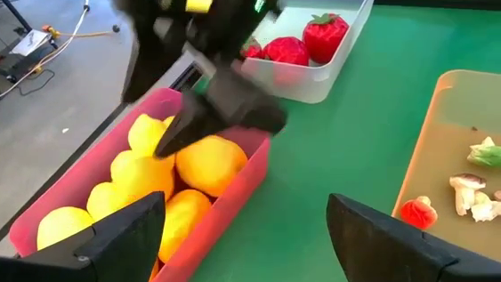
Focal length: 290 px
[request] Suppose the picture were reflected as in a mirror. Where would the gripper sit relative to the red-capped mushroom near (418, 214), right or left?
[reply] right
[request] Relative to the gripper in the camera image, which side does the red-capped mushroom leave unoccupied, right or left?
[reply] left
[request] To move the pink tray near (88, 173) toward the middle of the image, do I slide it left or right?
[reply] right
